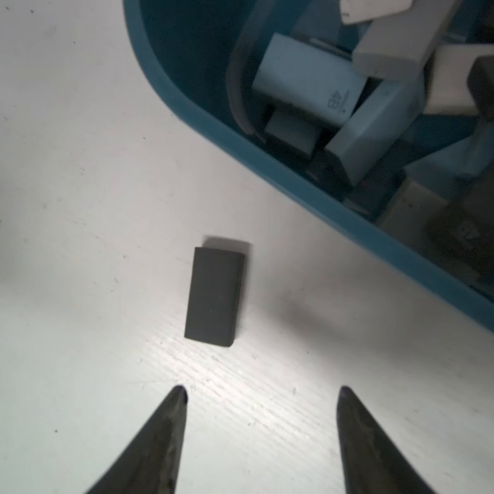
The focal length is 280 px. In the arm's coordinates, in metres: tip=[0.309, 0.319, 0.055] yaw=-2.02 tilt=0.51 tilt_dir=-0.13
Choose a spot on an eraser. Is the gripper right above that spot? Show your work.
Eraser: pixel (214, 297)
Spot straight below the gripper: (274, 350)
Error right in the image ≈ -0.030 m
Error up in the image ≈ 0.026 m
Image right, in the arm's axes = (cos(yaw), sin(yaw)) = (cos(-2.02), sin(-2.02)) = (-0.434, -0.901)
Image up, in the arm's axes = (-sin(yaw), cos(yaw)) = (0.901, -0.434)
Move = error right * image right + error up * image up = -0.030 * (-0.434, -0.901) + 0.026 * (0.901, -0.434) = (0.036, 0.016) m
Goal = tip + move = (0.309, 0.319) + (0.036, 0.016) = (0.345, 0.335) m
Length of the move = sqrt(0.036^2 + 0.016^2) = 0.039 m
Lined up (within 0.02 m)? 0.039 >= 0.02, so no
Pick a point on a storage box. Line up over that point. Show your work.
Storage box: pixel (457, 286)
Spot straight below the gripper: (274, 350)
Error right in the image ≈ 0.053 m
Error up in the image ≈ 0.041 m
Image right, in the arm's axes = (cos(yaw), sin(yaw)) = (cos(-2.02), sin(-2.02)) = (-0.434, -0.901)
Image up, in the arm's axes = (-sin(yaw), cos(yaw)) = (0.901, -0.434)
Move = error right * image right + error up * image up = 0.053 * (-0.434, -0.901) + 0.041 * (0.901, -0.434) = (0.014, -0.066) m
Goal = tip + move = (0.309, 0.319) + (0.014, -0.066) = (0.323, 0.253) m
Length of the move = sqrt(0.014^2 + (-0.066)^2) = 0.067 m
Lined up already (within 0.02 m)? 0.067 >= 0.02, so no
